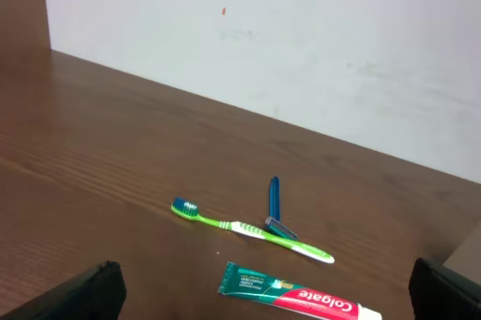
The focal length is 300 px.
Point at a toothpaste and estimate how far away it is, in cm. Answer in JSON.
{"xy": [246, 284], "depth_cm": 26.8}
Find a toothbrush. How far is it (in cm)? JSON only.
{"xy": [184, 208], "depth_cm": 32.8}
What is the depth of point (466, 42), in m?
0.489
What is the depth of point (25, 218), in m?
0.280
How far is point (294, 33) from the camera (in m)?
0.531
